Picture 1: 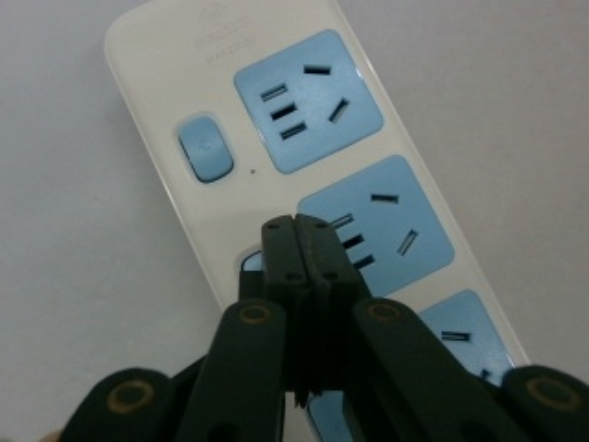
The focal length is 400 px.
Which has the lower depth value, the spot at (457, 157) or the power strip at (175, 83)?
The power strip at (175, 83), by the look of it.

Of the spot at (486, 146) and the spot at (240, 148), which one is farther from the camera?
The spot at (486, 146) is the farther one.

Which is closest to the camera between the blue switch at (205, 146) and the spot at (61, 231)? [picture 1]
The blue switch at (205, 146), I think.

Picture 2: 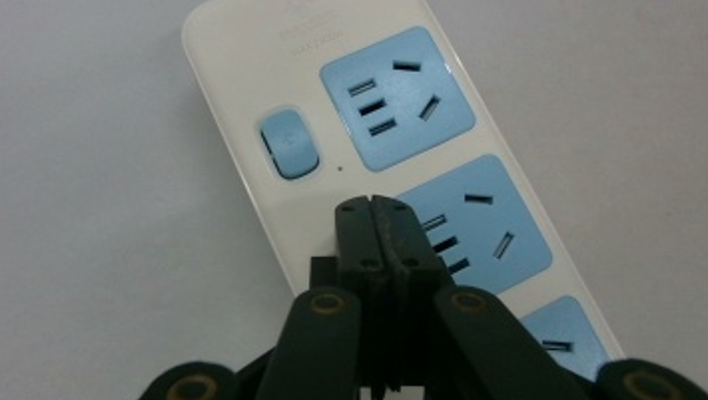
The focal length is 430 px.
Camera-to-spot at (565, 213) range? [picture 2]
Around 15.1 cm.

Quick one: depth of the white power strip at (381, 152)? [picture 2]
The camera is 11.8 cm from the white power strip at (381, 152).

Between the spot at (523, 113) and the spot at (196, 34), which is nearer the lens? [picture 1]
The spot at (196, 34), it seems.

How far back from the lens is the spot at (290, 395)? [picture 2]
Maybe 5.2 cm.

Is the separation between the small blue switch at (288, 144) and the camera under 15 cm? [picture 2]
Yes

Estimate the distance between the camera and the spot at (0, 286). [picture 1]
I'd estimate 13.4 cm.

